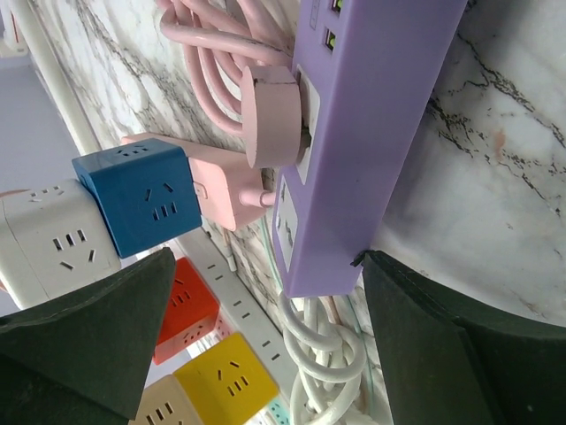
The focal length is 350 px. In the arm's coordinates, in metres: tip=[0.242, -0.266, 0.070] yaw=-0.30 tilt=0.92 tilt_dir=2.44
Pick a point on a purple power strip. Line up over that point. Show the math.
Purple power strip: at (370, 55)
Where the gripper would land: (284, 253)
Offset right in the image ≈ 0.032 m
Offset up in the image ≈ 0.083 m
Image right, in the arm's axes = (cos(yaw), sin(yaw)) = (cos(-0.30), sin(-0.30)) = (0.955, -0.296)
Image up, in the arm's axes = (-sin(yaw), cos(yaw)) = (0.296, 0.955)
Move = offset right × image right + offset up × image up = 0.032 × (0.955, -0.296) + 0.083 × (0.296, 0.955) = (0.055, 0.070) m
Target = tip + move = (0.242, -0.266) + (0.055, 0.070) = (0.297, -0.196) m
Length of the move = √(0.055² + 0.070²) = 0.089 m
Lined up already (within 0.02 m)? 0.089 ≥ 0.02, so no
